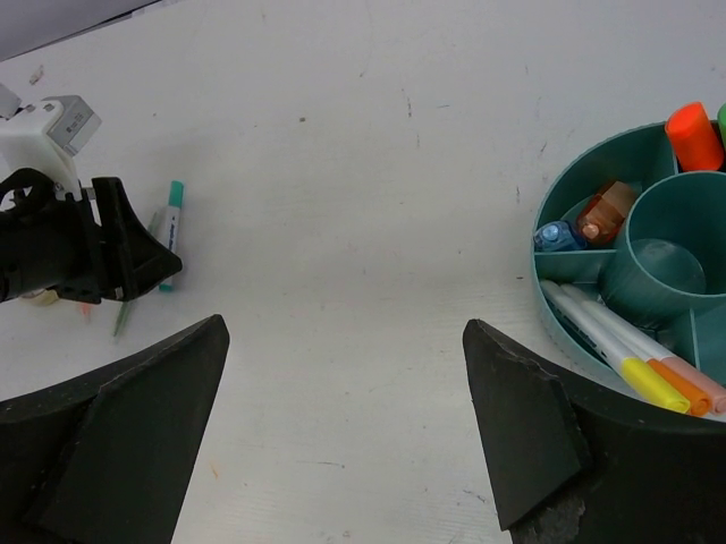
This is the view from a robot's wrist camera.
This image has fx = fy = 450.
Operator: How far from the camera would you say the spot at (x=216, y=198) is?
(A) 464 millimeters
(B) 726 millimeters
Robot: (A) 464 millimeters
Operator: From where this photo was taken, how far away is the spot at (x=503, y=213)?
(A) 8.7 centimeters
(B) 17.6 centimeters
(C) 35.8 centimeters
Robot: (C) 35.8 centimeters
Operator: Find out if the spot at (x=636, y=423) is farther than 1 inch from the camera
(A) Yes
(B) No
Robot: (A) Yes
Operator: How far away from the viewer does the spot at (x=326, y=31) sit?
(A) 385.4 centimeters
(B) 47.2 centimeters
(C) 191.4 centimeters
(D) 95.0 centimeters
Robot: (B) 47.2 centimeters
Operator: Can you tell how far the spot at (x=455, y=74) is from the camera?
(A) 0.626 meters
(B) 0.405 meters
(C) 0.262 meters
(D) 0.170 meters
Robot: (B) 0.405 meters
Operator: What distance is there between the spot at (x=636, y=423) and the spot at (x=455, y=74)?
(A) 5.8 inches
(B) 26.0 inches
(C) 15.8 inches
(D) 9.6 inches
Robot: (C) 15.8 inches
